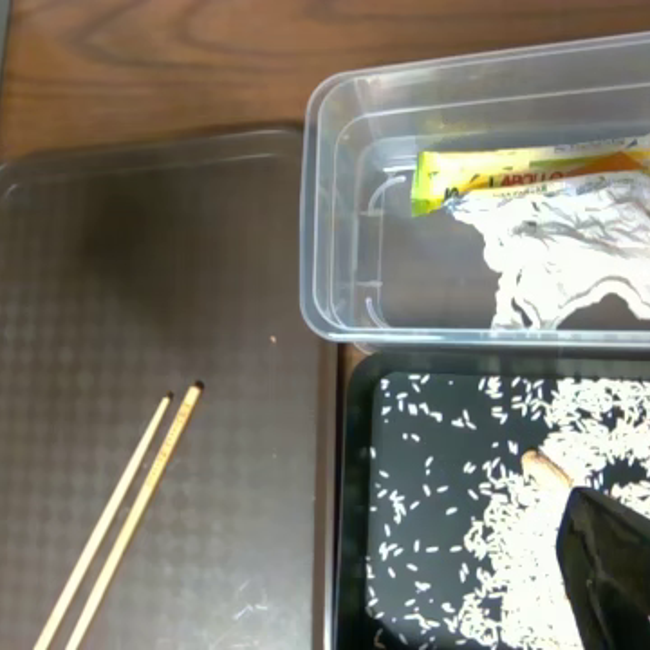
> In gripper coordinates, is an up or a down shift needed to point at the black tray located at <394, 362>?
Go down.
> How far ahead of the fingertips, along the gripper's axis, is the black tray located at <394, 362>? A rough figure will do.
24 cm along the approach axis.
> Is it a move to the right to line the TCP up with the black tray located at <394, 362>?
Yep
